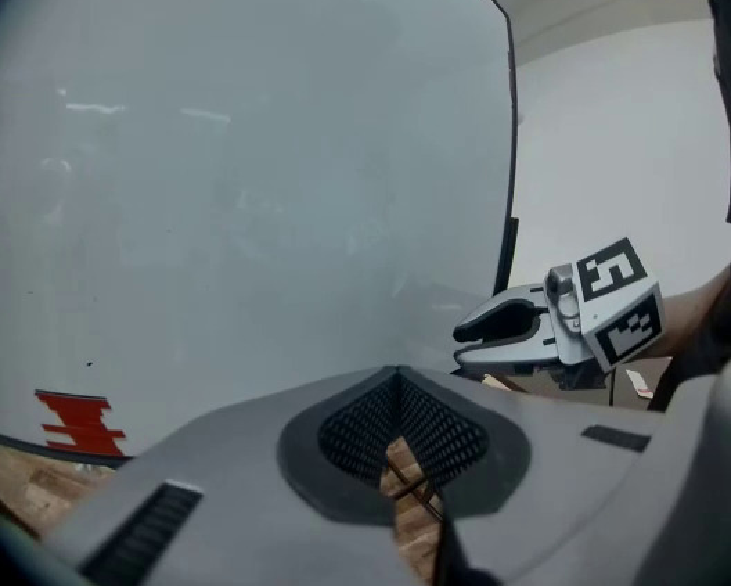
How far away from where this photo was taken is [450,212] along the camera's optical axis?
257 mm

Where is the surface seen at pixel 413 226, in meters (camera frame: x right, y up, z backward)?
(0.056, 0.078, -0.232)

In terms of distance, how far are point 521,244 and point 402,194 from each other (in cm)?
129.9

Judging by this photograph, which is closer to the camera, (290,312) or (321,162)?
(321,162)

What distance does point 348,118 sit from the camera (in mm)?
157

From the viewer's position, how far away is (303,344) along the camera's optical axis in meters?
0.206

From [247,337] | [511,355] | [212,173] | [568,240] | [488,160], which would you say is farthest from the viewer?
[568,240]

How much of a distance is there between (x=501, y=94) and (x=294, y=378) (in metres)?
0.574

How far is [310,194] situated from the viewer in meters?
0.167

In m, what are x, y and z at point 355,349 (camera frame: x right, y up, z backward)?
(-0.012, -0.065, -0.239)

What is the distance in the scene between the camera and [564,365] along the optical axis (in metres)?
0.122

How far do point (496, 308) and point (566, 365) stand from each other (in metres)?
0.100

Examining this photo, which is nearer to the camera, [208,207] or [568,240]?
[208,207]

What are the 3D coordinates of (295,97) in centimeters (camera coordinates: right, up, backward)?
(-6.5, 16.3, -13.1)

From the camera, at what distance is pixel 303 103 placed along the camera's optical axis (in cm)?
13.6

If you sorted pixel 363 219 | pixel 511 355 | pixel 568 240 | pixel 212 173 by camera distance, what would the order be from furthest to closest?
pixel 568 240, pixel 363 219, pixel 511 355, pixel 212 173

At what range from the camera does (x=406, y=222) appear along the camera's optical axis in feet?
0.740

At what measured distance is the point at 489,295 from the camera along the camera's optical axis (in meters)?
0.372

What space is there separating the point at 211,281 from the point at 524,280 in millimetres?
1452

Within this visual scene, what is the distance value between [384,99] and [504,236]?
0.329 meters

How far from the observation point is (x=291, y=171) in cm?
15.3

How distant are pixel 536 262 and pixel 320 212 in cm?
134.5

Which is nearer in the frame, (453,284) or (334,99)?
(334,99)
